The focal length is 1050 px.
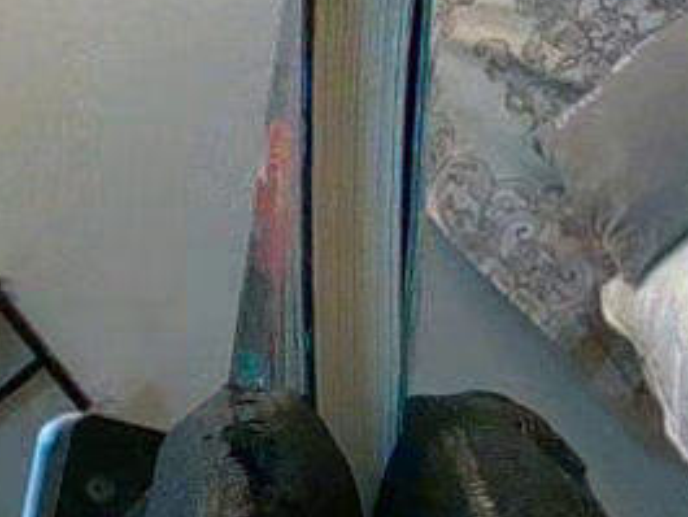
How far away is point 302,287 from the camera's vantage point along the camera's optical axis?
83 millimetres

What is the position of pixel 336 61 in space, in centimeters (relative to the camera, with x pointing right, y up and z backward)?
(-0.1, 1.5, -7.9)

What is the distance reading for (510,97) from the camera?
1407mm

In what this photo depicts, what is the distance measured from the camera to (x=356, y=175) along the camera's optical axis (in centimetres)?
8.1

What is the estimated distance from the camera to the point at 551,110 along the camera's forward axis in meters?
1.390

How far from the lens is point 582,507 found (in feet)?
0.245

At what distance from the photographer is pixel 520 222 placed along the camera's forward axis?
4.579ft

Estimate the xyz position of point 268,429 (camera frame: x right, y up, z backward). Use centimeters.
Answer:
(-0.6, -1.2, -7.5)

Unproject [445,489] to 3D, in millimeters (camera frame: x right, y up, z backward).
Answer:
(7, -17, -76)

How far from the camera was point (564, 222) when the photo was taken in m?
1.378

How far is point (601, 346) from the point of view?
1386 mm

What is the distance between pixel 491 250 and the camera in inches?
55.43
